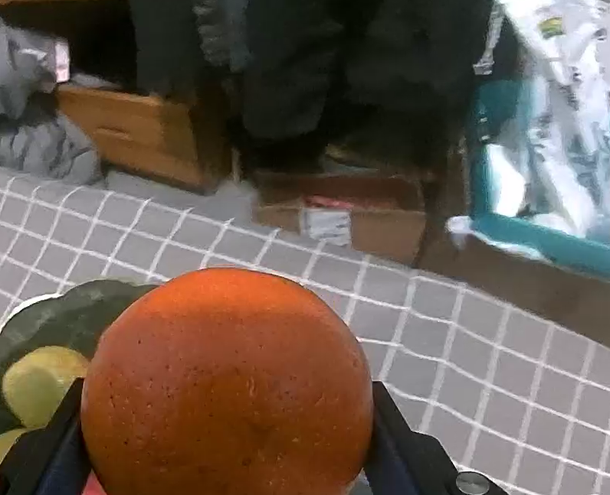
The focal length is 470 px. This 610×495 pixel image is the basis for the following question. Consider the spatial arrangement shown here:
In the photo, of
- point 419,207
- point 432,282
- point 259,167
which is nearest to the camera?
point 432,282

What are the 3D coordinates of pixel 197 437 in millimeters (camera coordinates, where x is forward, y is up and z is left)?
(81, -35, 19)

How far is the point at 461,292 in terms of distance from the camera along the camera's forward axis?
13.99 inches

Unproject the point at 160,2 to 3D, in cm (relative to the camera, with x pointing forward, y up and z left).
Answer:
(53.8, 32.4, 17.6)

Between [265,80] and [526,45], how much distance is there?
0.972ft

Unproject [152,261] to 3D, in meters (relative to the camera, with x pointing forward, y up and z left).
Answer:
(0.379, -0.011, 0.127)

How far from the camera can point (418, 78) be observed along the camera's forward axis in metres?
0.56

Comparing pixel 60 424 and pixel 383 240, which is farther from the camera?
pixel 383 240

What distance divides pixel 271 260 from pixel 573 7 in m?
0.47

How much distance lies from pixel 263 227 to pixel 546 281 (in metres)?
0.34

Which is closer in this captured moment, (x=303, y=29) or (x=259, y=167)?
(x=303, y=29)

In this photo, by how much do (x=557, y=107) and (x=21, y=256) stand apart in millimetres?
581

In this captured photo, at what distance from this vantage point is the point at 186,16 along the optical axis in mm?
543

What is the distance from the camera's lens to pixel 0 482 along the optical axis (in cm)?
6.3

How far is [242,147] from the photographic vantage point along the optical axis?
2.963ft

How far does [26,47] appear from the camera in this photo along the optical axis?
763mm

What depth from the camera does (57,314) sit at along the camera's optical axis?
1.050 ft

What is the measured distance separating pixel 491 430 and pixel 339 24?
0.45 metres

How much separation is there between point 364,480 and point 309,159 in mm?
660

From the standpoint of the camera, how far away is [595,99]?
0.53 meters

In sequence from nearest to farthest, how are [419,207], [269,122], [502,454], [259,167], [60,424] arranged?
[60,424], [502,454], [269,122], [419,207], [259,167]

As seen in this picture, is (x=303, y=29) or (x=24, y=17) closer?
(x=303, y=29)

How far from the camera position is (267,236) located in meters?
0.39
